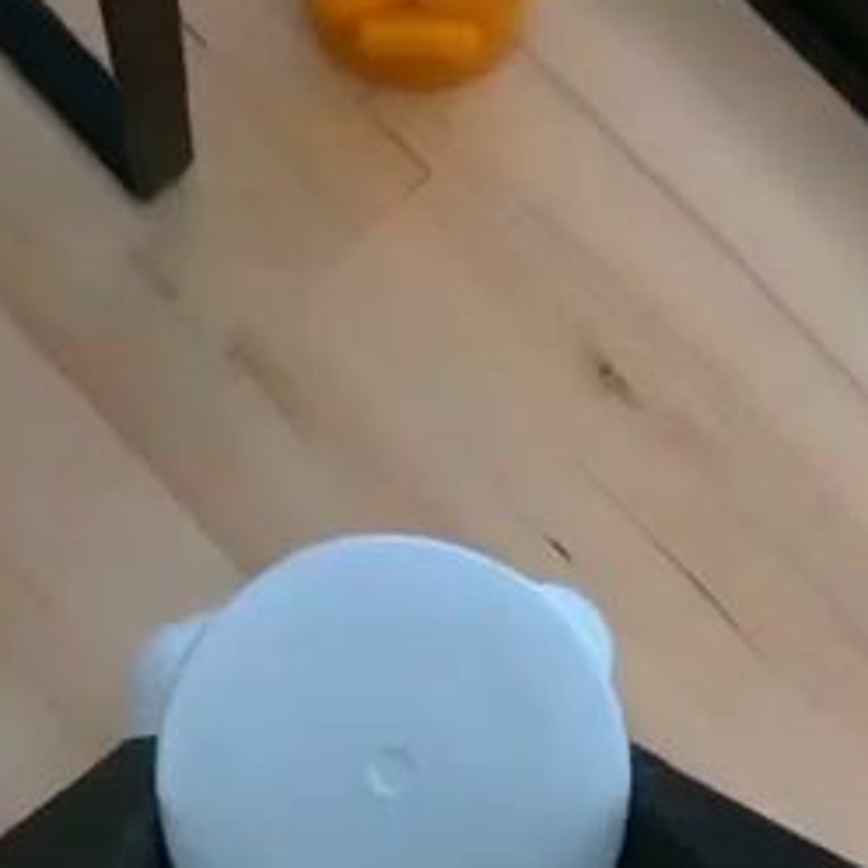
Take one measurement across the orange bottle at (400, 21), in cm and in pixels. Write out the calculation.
True span ≈ 3.4 cm
Endpoints: (313, 21), (523, 21)
Span in pixels = 523 − 313 = 210 px
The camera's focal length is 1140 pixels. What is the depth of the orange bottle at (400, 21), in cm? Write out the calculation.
Depth = focal length × true span ÷ span in pixels = 1140 × 3.4 ÷ 210 = 18.5 cm
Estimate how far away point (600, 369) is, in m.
0.186
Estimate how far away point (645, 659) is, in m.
0.180
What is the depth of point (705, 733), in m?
0.178
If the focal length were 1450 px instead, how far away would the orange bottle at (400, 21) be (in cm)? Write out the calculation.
Depth = focal length × true span ÷ span in pixels = 1450 × 3.4 ÷ 210 = 23.5 cm
